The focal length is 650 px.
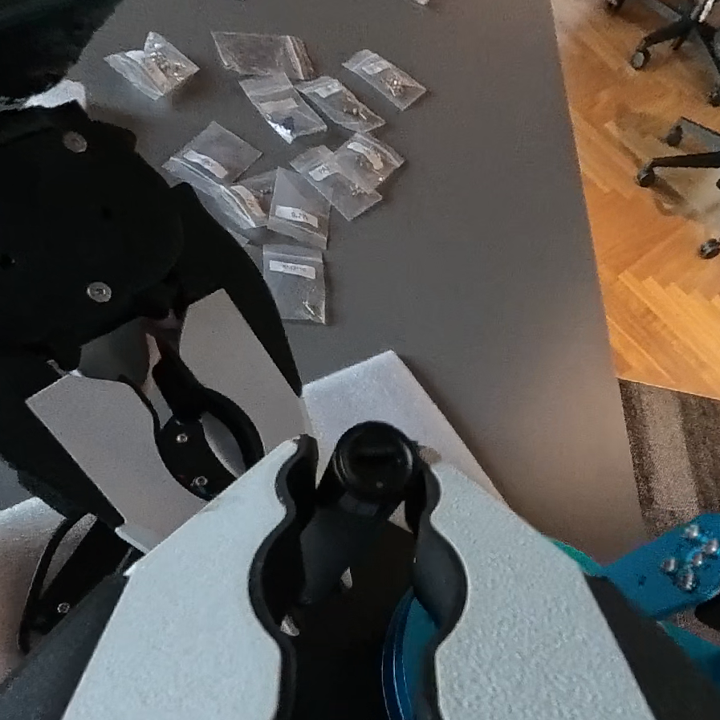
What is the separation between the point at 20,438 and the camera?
0.17m

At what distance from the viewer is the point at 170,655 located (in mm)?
75

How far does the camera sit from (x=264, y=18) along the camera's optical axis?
0.61 meters

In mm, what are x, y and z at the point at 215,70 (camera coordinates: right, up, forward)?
(-107, 204, 551)

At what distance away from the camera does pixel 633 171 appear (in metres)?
2.70

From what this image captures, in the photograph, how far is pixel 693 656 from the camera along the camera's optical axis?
0.626ft

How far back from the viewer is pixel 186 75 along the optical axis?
53.5cm

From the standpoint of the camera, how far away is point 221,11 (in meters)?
0.59

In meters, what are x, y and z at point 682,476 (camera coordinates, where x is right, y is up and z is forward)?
(0.952, -0.361, 1.851)

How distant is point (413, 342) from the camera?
1.459 feet

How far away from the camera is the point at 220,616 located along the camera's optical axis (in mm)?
82
